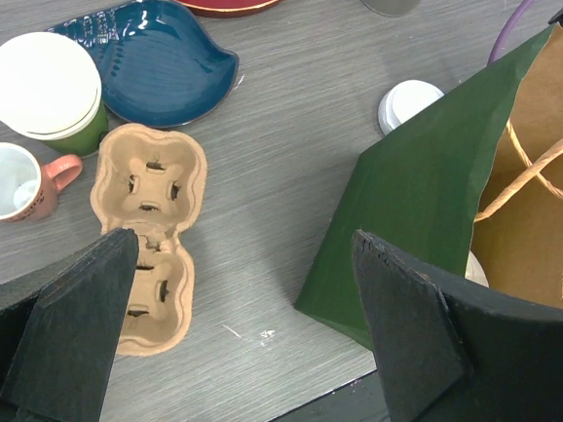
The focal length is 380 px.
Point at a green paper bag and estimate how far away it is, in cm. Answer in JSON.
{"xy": [417, 183], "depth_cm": 27.0}
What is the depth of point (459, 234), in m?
0.194
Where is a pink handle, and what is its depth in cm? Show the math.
Position in the image: (63, 169)
Endpoints: (51, 179), (80, 159)
Apparent size = √((80 - 51)² + (179 - 159)²) = 35 px
Real size ≈ 3.2 cm
Distance from the camera = focal length × real size / apparent size = 380 × 3.2 / 35 = 34.7 cm
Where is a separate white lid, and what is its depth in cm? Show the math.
Position in the image: (40, 81)
Endpoints: (40, 32), (40, 134)
Apparent size = 134 - 32 = 102 px
Real size ≈ 8.8 cm
Distance from the camera = focal length × real size / apparent size = 380 × 8.8 / 102 = 32.8 cm
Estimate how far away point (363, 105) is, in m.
0.497
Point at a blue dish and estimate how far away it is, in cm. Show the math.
Position in the image: (166, 75)
Endpoints: (115, 8), (199, 116)
Apparent size = √((199 - 115)² + (116 - 8)²) = 137 px
Real size ≈ 16.3 cm
Distance from the camera = focal length × real size / apparent size = 380 × 16.3 / 137 = 45.2 cm
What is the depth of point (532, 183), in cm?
33.8
